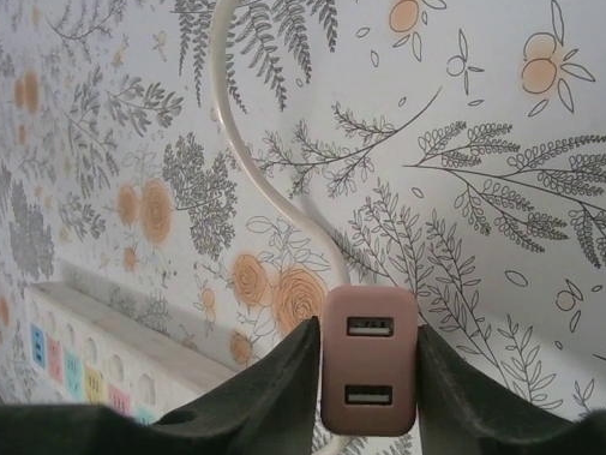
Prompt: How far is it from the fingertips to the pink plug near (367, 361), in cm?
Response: around 2.3 cm

